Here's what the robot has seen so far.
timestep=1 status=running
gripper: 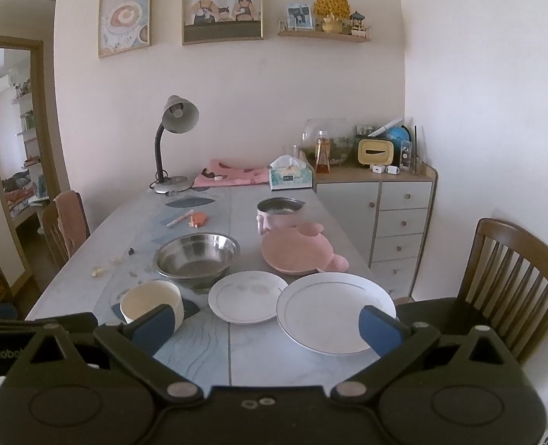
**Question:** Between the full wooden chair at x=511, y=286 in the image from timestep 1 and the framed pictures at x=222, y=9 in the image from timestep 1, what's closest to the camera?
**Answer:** The full wooden chair

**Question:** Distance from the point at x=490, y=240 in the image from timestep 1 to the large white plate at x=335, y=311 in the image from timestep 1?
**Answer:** Roughly 75.2 cm

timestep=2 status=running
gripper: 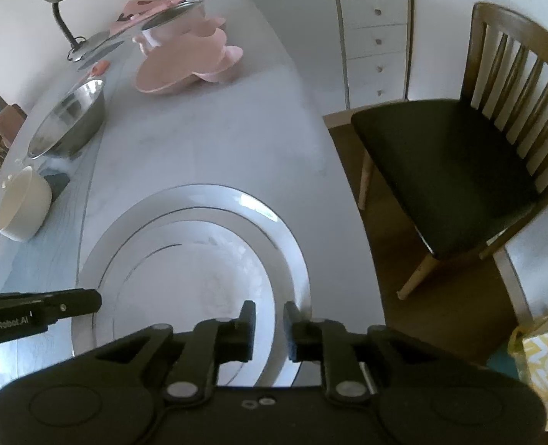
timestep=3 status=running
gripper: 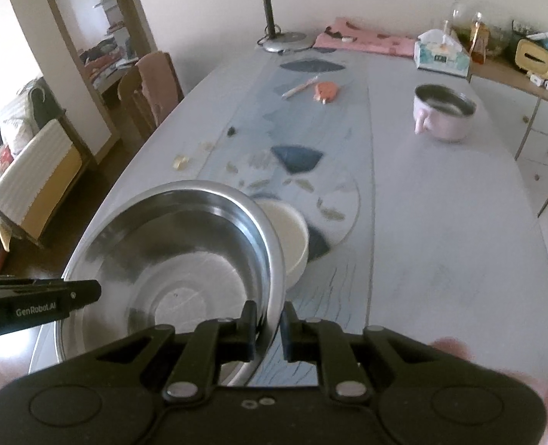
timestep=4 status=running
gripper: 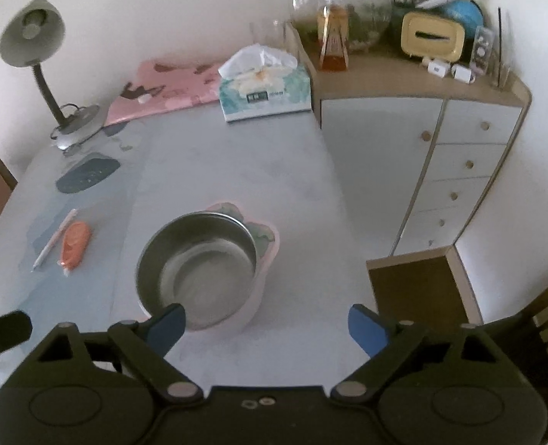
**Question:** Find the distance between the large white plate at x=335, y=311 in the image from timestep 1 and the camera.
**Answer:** Roughly 49.7 cm

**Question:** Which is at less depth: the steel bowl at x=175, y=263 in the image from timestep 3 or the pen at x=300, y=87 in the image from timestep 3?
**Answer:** The steel bowl

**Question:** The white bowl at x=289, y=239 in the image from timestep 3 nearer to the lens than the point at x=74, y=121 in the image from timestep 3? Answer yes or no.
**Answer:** Yes

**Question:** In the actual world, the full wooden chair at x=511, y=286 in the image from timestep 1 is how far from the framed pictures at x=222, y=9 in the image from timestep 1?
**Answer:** Roughly 166.7 cm

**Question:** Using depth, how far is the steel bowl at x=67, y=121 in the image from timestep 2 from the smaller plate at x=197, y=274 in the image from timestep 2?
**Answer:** Roughly 47.6 cm

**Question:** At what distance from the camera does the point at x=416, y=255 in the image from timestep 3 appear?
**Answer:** Roughly 33.5 cm

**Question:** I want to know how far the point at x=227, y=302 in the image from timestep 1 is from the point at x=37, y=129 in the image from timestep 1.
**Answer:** Roughly 301.6 cm

